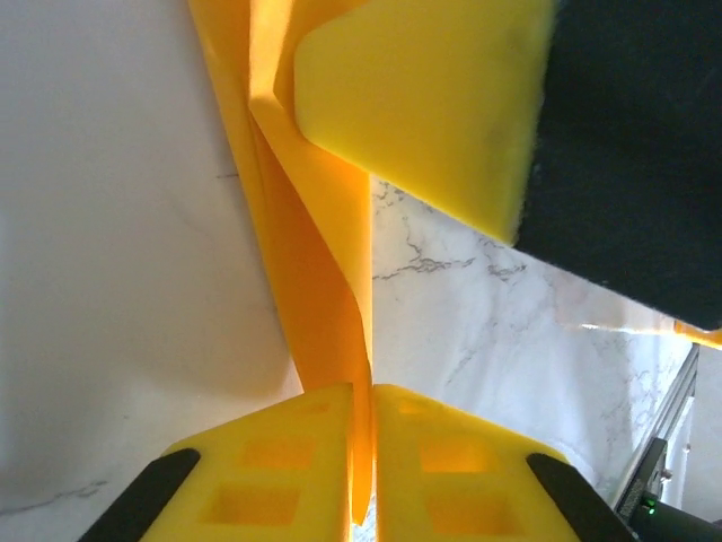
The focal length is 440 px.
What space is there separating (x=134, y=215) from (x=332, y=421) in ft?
0.151

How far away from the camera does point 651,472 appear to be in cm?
37.8

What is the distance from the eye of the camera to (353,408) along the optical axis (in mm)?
86

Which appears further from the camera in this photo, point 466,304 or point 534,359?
point 534,359

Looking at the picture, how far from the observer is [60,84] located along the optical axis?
6.0cm

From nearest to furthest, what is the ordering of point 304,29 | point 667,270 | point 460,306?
point 667,270, point 304,29, point 460,306

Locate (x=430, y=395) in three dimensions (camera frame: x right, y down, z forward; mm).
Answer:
(22, 39, 135)

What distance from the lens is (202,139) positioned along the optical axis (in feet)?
0.246

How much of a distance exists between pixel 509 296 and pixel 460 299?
3.3 centimetres

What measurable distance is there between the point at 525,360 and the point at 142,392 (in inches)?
5.97

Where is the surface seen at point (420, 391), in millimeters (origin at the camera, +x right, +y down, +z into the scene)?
(18, 36, 130)

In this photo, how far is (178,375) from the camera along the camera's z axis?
7.7cm

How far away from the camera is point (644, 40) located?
4.5 centimetres

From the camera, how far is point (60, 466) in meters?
0.066

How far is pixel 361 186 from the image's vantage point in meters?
0.091

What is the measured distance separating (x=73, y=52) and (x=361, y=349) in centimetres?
7.1

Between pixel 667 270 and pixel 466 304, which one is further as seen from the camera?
pixel 466 304
